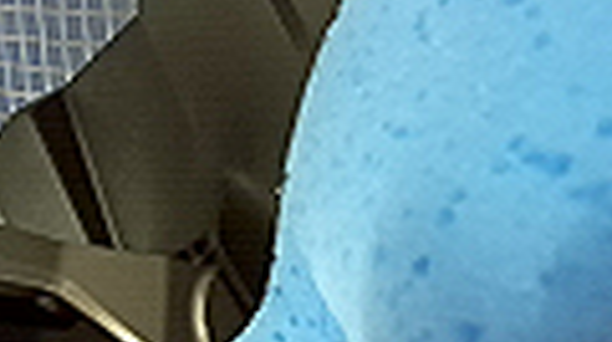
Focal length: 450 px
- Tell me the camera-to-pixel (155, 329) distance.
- About 30.2cm.
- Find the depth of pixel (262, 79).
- About 36.9cm.
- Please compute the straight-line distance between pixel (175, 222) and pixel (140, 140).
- About 9.5cm.
